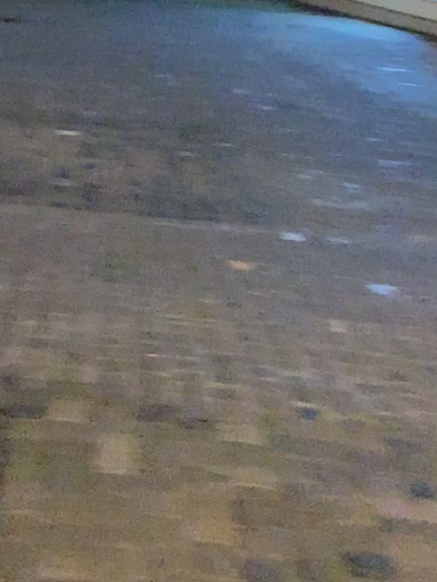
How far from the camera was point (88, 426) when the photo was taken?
2881 mm

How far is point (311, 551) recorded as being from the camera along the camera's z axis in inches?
97.9

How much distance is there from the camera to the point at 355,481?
2.78m

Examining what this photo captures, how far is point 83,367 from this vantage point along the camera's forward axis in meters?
3.20

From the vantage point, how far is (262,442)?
290cm

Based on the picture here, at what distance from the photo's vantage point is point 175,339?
3.46 meters

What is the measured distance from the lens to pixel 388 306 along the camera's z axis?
3933 millimetres

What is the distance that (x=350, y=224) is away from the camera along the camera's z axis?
4877mm
